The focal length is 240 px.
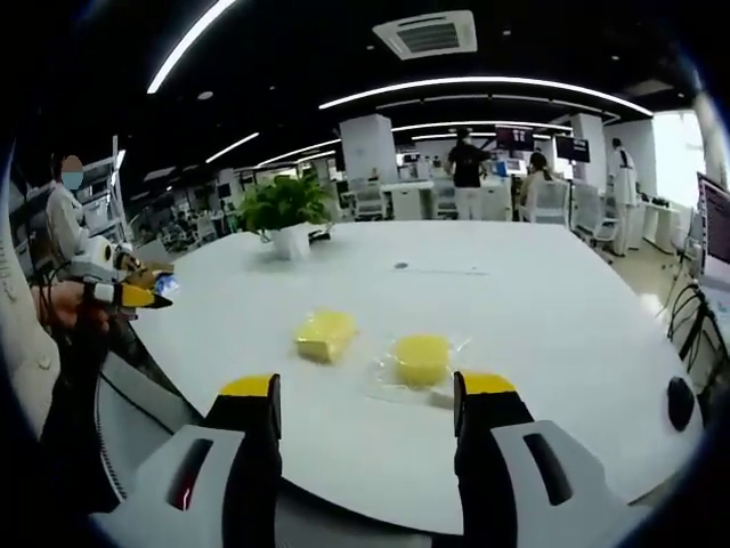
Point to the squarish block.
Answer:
(325,335)

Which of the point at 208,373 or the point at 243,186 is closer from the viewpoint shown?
the point at 208,373

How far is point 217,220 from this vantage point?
4756 millimetres

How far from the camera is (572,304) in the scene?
0.378 m

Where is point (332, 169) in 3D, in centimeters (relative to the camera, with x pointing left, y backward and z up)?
(84.6, -561.8, 251.3)

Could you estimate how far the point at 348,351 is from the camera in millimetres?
399

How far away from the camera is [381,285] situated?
0.610 meters

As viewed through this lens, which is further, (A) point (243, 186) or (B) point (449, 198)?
(A) point (243, 186)

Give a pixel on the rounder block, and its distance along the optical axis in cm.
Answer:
(421, 357), 31.0 cm

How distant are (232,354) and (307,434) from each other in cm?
25.8

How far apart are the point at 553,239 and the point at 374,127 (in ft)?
17.161

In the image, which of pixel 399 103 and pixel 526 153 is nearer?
pixel 526 153

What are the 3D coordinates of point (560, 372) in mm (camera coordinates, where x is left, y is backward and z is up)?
(-292, -249, -154)

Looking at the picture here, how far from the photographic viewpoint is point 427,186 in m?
3.143

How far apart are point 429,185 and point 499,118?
3793 mm

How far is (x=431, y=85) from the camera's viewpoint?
3652 mm

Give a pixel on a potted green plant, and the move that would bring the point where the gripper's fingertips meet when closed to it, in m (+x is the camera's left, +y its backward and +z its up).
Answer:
(285, 217), offset (0.305, -0.703, 0.247)

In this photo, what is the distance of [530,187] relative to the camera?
2.042m

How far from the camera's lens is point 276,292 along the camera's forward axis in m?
0.658

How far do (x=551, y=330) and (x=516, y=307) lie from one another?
10.0 centimetres
